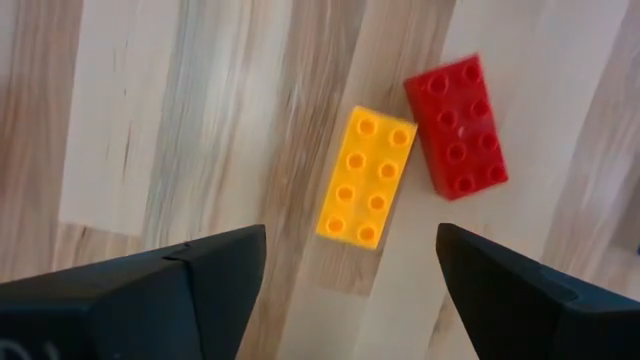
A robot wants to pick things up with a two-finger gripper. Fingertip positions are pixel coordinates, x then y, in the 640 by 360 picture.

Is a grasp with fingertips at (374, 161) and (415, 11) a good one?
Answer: No

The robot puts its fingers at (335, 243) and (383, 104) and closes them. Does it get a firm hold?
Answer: Yes

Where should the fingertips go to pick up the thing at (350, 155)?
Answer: [[310, 162], [408, 190]]

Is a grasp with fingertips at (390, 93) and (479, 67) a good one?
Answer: Yes

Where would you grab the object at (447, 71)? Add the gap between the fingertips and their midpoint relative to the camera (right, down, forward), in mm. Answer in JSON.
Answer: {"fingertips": [[418, 60], [483, 192]], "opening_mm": 77, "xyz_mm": [66, -28, 166]}

